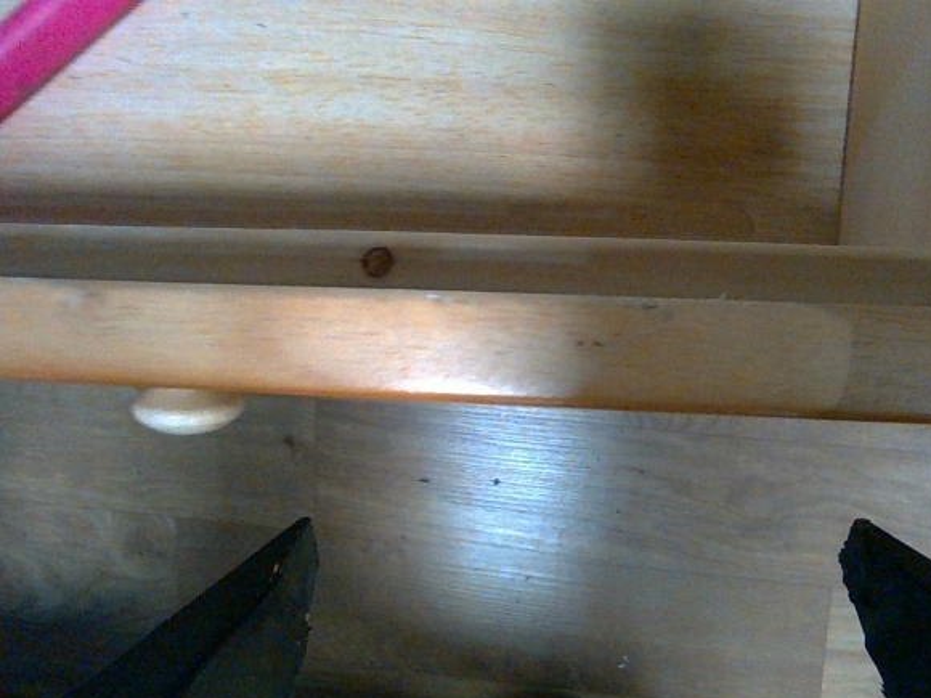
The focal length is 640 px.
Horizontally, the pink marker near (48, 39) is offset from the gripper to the left.
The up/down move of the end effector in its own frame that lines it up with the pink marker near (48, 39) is 6.6 cm up.
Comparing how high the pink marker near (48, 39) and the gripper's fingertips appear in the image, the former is higher.
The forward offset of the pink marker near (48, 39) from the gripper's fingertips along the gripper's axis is 13.0 cm.
